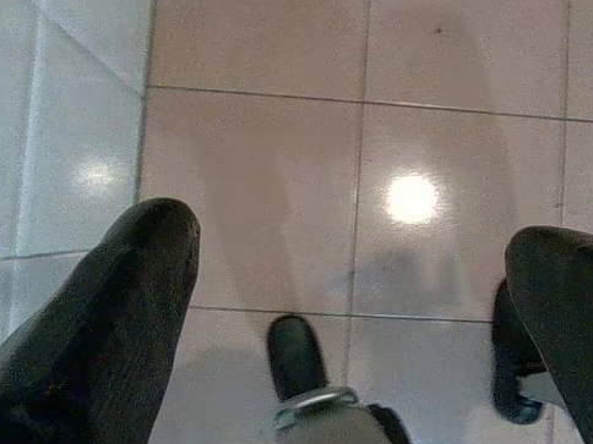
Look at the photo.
Q: What's the z-distance of the spot at pixel (566, 26) from the camera?
A: 64.4 cm from the camera.
Q: I'd like to know the distance between the spot at pixel (199, 330) and the spot at pixel (339, 177).
A: Estimated: 26.8 cm.
Q: How much distance separates the camera from the spot at pixel (512, 100)?
A: That's 64.7 cm.
Q: What distance separates the spot at pixel (199, 330) from the camera?
A: Somewhere near 65.6 cm.
